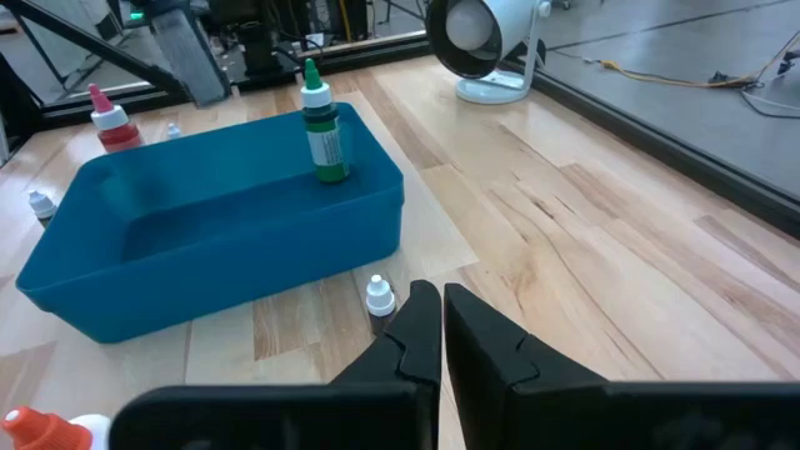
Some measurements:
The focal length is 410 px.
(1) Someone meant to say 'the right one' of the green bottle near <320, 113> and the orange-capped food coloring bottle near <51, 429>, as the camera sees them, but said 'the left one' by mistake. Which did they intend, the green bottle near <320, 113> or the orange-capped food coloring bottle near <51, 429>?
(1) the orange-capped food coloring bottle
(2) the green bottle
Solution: (2) the green bottle
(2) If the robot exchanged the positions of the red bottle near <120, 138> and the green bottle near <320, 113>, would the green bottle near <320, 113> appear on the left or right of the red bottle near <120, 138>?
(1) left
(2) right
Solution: (1) left
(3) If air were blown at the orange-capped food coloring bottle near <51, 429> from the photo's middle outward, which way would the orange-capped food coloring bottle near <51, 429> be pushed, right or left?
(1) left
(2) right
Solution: (1) left
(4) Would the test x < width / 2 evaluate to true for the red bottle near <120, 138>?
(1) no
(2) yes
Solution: (2) yes
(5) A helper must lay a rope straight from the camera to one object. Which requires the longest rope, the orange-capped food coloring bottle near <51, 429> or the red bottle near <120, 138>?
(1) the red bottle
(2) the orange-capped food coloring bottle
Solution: (1) the red bottle
